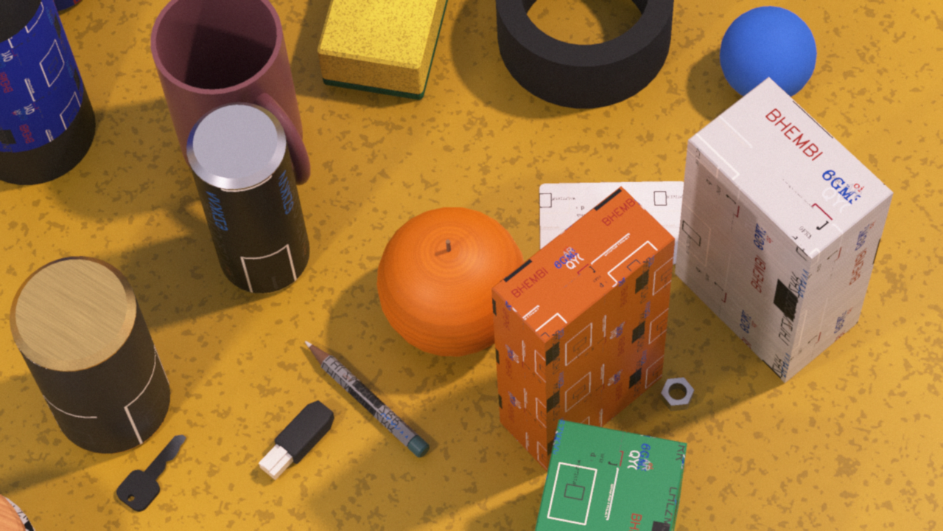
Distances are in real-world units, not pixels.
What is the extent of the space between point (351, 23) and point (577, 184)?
0.540 ft

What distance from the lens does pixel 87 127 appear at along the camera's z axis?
1.332 metres

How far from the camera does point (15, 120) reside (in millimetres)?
1269

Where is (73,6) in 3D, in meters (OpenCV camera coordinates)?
(-0.247, -0.161, 1.391)

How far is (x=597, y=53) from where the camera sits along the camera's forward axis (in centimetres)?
130.6

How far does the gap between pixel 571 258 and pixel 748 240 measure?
0.382ft

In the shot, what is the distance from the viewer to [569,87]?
4.346 feet

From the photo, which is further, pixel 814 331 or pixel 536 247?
pixel 536 247

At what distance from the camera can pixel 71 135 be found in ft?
4.314

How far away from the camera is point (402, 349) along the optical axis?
127.8 cm

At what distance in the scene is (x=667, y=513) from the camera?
44.78 inches

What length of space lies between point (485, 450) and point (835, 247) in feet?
0.780

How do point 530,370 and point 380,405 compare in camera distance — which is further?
point 380,405

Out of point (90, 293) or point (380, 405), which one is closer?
point (90, 293)

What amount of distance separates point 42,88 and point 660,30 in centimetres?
35.7

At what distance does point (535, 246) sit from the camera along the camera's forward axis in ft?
4.279

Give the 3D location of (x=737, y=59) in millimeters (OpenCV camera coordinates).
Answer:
(155, -120, 1304)
